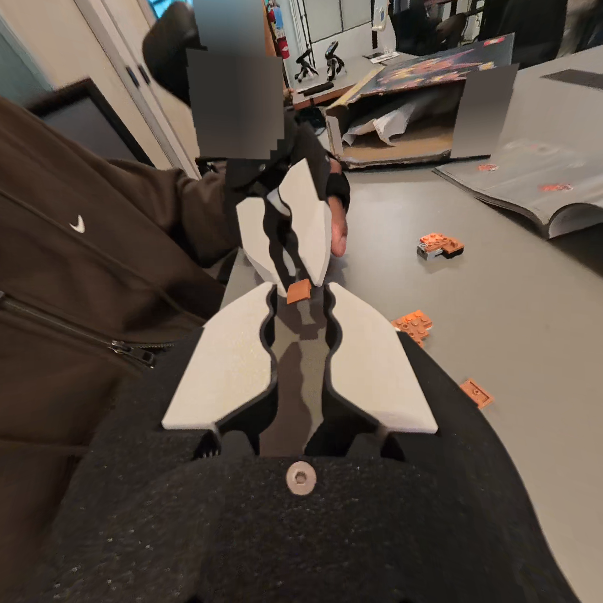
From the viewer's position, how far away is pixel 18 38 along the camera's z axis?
5.500ft

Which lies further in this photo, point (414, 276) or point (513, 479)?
point (414, 276)

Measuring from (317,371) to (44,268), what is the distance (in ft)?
0.75

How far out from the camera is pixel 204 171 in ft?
1.78

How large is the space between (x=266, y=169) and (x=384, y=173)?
27.3cm

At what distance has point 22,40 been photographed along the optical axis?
1.70 meters

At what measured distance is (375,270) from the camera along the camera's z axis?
0.843 ft

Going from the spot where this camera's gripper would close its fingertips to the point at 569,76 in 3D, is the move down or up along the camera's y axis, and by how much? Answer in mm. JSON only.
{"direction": "up", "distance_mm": 399}

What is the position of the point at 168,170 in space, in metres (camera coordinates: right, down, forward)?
(-0.210, -0.206, 0.398)

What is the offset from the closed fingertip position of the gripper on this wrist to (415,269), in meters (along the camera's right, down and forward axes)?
(0.110, -0.022, 0.099)

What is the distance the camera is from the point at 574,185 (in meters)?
0.24

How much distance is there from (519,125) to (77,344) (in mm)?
612

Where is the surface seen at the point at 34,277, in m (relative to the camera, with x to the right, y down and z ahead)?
(-0.203, -0.018, 0.192)

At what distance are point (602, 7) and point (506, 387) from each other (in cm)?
247.4

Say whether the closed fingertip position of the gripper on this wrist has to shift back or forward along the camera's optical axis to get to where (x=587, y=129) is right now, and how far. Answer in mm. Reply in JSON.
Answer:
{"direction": "forward", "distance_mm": 181}

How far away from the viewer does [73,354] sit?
190 mm

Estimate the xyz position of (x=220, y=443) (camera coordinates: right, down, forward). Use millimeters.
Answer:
(-21, 36, 65)

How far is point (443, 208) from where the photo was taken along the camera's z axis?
29.6 cm

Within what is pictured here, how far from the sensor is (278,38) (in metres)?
2.16

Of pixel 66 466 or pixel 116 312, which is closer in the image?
pixel 66 466

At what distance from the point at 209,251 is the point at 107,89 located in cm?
298.9

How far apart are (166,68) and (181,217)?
0.27 meters

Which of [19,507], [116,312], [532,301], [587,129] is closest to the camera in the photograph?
[19,507]

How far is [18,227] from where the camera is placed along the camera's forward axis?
0.20 metres

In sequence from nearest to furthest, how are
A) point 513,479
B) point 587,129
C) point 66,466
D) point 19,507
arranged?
point 513,479 → point 19,507 → point 66,466 → point 587,129

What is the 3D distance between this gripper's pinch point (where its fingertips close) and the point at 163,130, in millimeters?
3448
